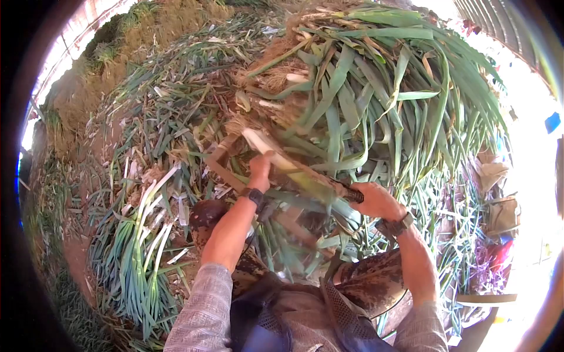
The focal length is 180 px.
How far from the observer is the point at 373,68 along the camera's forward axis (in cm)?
38.9

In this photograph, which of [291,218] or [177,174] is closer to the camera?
[291,218]

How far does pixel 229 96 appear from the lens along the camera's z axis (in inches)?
40.67

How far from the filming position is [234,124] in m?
0.58

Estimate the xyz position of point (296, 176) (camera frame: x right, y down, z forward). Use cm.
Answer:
(0.5, -0.8, 53.8)

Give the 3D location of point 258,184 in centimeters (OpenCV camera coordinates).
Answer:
(-9.6, 1.5, 47.9)

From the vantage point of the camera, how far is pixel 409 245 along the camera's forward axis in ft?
1.02

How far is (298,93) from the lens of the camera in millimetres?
527

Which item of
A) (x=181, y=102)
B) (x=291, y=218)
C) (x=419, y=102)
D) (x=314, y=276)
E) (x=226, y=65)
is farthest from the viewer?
(x=226, y=65)

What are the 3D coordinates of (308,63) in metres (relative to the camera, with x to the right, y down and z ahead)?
(0.043, -0.351, 0.463)

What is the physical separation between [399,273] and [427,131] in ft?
1.23

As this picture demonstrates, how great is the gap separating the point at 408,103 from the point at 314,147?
32.7cm

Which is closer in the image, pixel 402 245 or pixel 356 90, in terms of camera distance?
pixel 402 245

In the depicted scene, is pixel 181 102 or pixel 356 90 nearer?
pixel 356 90

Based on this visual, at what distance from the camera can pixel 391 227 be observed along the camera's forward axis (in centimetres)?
36.1

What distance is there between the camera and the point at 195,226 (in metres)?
0.37

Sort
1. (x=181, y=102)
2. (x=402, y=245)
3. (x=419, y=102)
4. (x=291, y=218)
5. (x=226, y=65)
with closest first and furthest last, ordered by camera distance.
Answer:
1. (x=402, y=245)
2. (x=419, y=102)
3. (x=291, y=218)
4. (x=181, y=102)
5. (x=226, y=65)

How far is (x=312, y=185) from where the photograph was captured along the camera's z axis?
52.5cm

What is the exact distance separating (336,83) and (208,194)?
82.4 cm

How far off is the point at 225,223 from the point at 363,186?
1.077 ft

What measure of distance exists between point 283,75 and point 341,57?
0.645 feet

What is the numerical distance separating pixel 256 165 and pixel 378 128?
356 mm

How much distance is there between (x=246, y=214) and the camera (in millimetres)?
403
